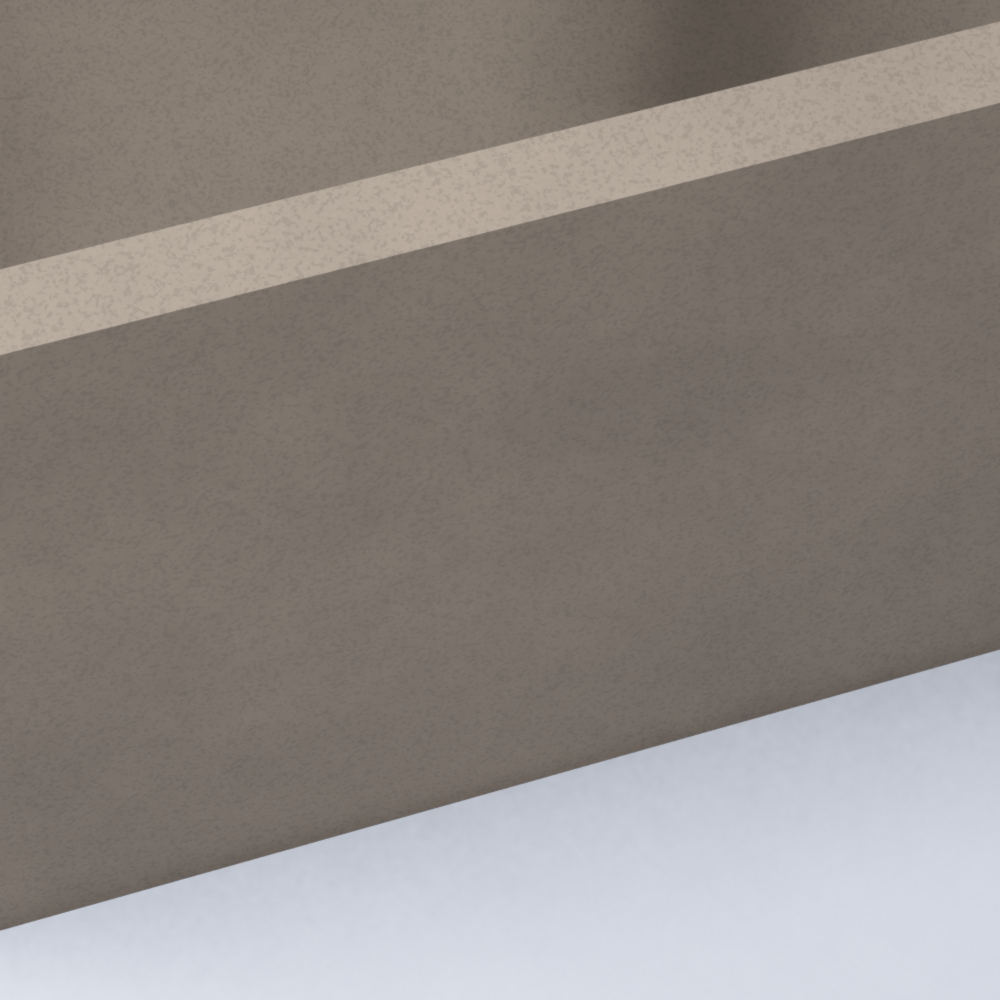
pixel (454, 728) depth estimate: 69.5 centimetres
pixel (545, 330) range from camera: 60.1 centimetres
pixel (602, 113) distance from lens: 79.6 centimetres
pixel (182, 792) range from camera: 68.2 centimetres
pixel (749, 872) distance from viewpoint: 71.4 centimetres
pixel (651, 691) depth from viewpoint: 70.8 centimetres
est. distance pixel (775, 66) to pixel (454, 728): 17.5 centimetres
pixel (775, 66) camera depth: 80.4 centimetres
